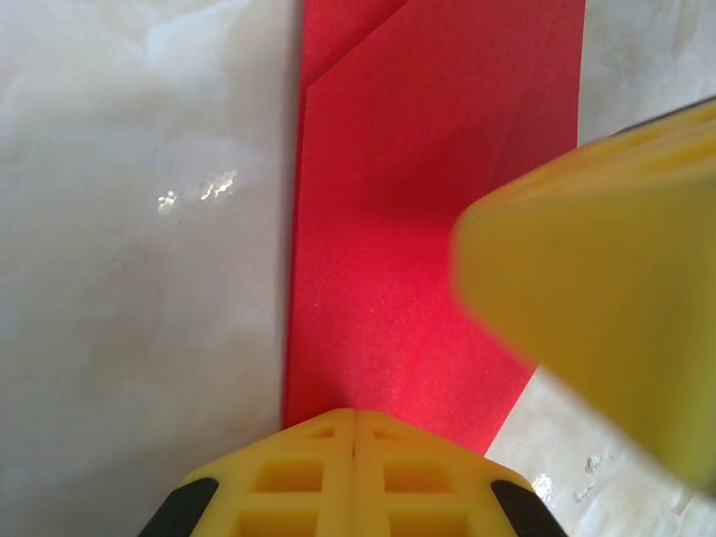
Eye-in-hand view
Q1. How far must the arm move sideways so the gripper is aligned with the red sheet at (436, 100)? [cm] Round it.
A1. right by 2 centimeters

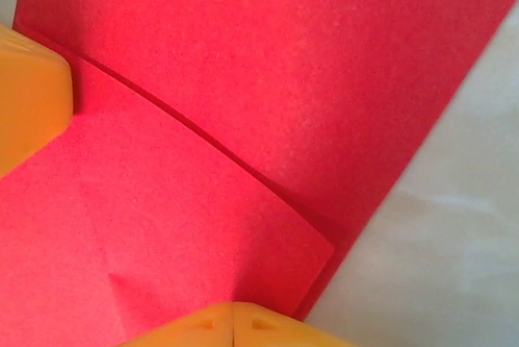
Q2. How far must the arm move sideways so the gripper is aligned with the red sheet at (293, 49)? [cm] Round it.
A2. right by 1 centimeter

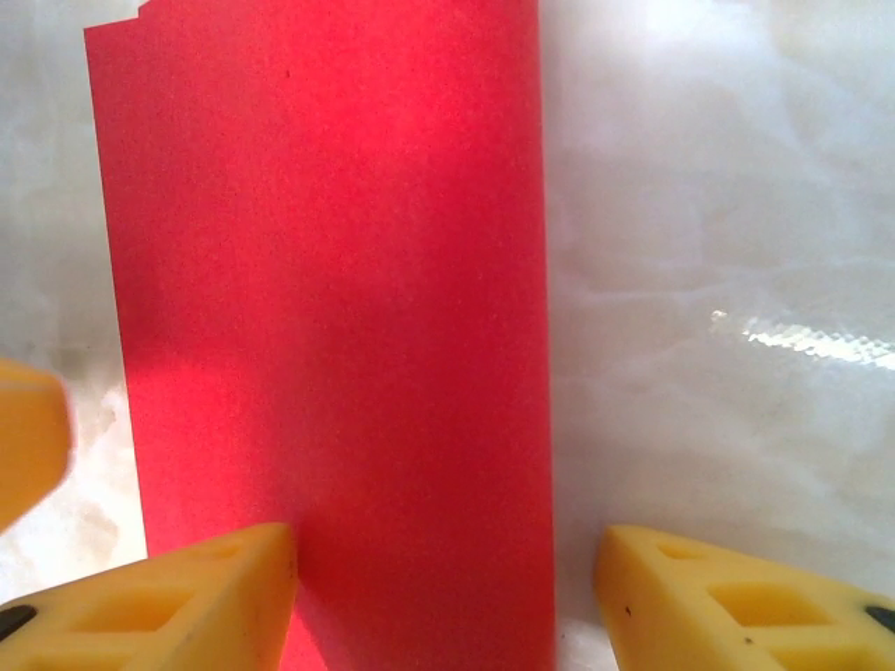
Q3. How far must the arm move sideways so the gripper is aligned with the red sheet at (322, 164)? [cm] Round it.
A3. left by 2 centimeters

